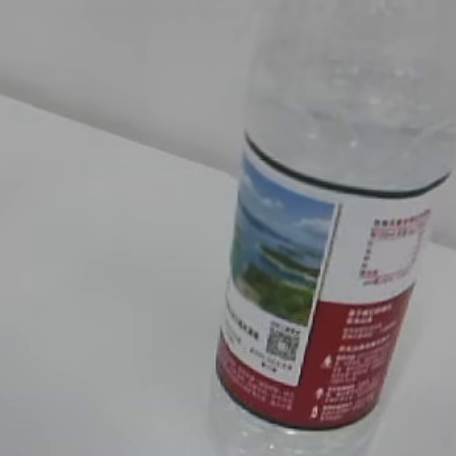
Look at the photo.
the bottle label at pixel [324, 262] real width (inches): 2.3
